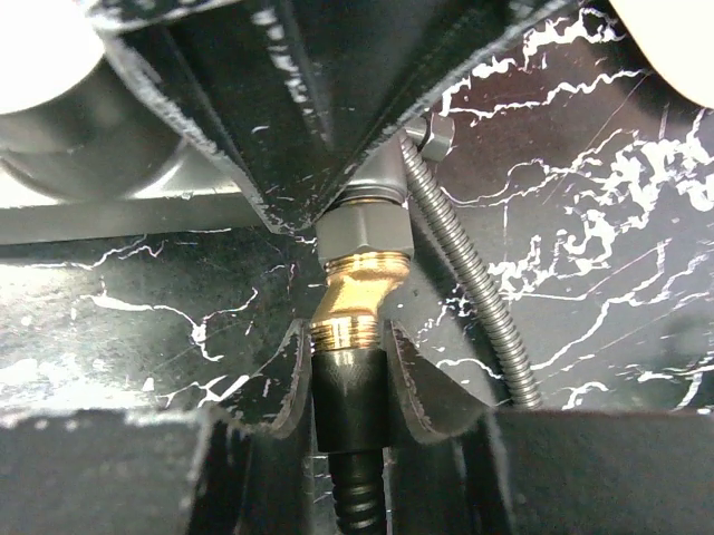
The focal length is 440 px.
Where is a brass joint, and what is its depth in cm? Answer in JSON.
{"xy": [360, 279], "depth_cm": 12.1}
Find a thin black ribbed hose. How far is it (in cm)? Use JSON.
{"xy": [470, 268], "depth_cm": 19.8}
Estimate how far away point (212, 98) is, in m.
0.083
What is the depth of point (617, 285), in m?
0.264
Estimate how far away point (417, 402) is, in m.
0.079
